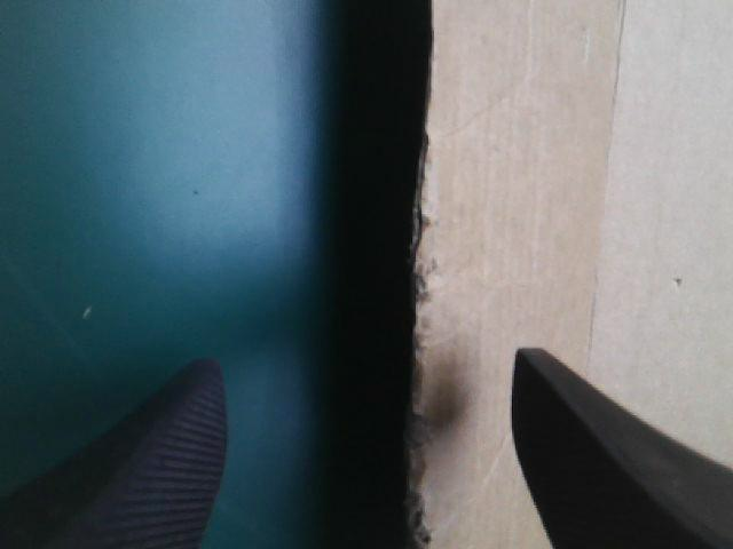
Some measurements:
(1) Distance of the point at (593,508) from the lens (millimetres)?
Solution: 83 mm.
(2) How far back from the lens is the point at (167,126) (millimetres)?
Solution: 131 mm.
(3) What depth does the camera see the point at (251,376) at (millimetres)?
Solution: 147 mm.
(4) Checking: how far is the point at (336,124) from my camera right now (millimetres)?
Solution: 148 mm.
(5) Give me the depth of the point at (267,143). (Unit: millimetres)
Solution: 141 mm.
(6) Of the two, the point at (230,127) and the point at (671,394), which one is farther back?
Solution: The point at (671,394).
